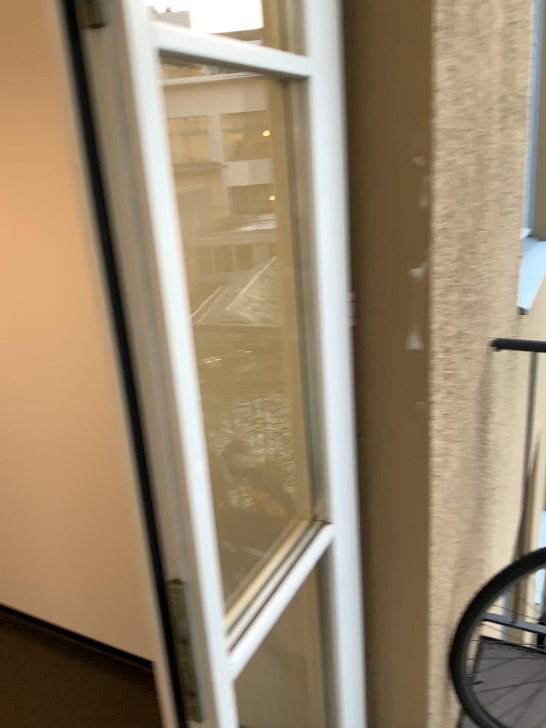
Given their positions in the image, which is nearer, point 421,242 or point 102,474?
point 421,242

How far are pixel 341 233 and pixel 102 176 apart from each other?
526mm

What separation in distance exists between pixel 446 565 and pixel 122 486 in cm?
97

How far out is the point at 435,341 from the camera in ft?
3.69

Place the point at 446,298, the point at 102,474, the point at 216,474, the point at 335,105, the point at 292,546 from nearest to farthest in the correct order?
the point at 335,105 → the point at 292,546 → the point at 446,298 → the point at 216,474 → the point at 102,474

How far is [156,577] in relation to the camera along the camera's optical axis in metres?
0.76

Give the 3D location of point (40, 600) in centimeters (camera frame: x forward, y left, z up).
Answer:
(224, 86, -91)

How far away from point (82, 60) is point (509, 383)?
208 cm

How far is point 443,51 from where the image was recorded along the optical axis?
102 cm

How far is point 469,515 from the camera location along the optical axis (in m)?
1.69

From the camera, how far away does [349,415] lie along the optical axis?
1167mm

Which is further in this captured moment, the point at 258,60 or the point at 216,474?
the point at 216,474

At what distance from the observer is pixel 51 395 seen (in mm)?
1852

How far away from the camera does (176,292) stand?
0.65 m

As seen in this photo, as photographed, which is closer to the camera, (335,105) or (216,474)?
(335,105)

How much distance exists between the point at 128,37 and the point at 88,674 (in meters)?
2.09

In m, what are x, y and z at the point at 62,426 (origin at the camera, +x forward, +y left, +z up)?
(1.87, 0.65, -0.22)

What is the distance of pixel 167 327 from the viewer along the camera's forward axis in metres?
0.65

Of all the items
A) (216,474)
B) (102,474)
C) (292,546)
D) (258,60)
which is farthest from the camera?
(102,474)

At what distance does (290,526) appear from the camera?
4.71 feet

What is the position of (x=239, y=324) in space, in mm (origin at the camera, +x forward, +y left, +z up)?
(1399, 76, 74)

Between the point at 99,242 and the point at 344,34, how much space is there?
65 centimetres

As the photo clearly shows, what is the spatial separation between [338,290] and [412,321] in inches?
6.4
